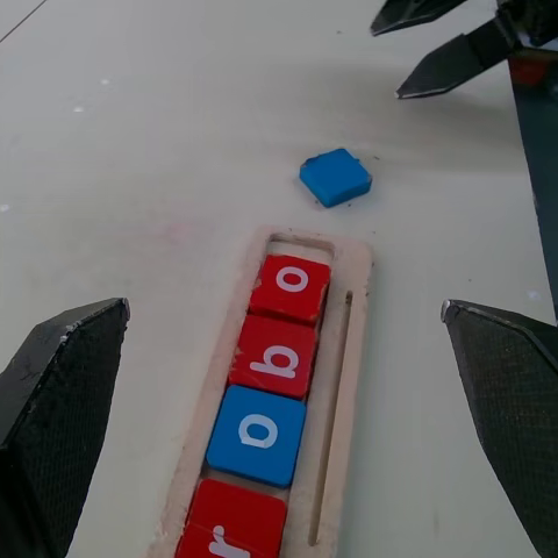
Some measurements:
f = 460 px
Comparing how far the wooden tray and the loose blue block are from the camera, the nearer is the wooden tray.
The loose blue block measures 1.3 inches across.
